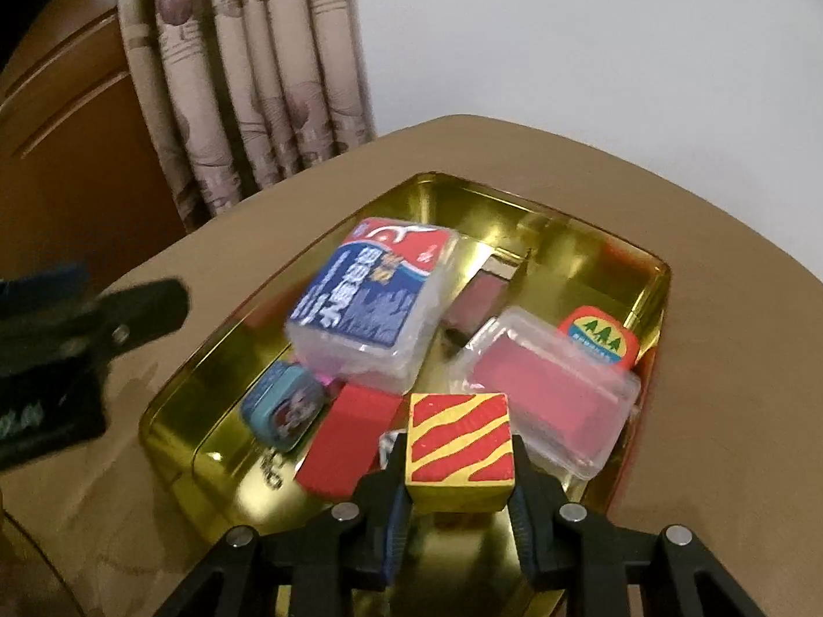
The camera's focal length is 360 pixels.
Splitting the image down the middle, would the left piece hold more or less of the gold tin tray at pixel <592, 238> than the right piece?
less
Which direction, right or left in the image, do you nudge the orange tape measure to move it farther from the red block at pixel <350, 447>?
right
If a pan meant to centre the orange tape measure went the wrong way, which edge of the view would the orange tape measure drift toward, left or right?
right
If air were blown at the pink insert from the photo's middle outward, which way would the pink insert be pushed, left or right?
right
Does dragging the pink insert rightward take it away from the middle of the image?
yes
